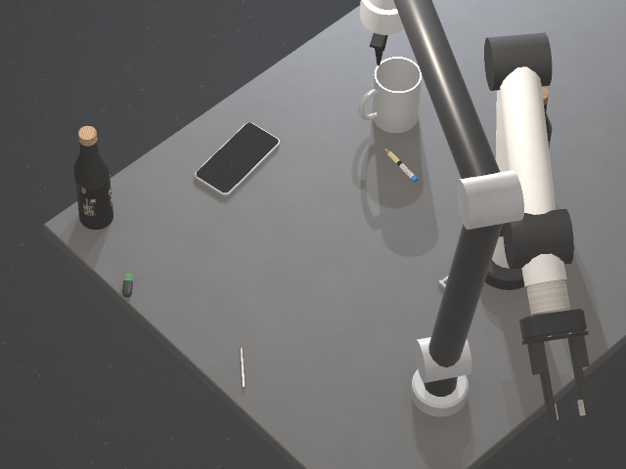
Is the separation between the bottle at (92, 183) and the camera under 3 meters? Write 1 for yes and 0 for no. 0
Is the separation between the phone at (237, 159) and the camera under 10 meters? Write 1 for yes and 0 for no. 1
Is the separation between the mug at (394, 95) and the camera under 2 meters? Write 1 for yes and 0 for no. 0
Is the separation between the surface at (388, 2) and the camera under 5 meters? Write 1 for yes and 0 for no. 1
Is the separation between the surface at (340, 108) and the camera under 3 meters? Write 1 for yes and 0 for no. 0
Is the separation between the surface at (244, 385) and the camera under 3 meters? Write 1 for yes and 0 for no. 0
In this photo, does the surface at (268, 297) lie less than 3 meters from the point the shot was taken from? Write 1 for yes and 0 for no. 0
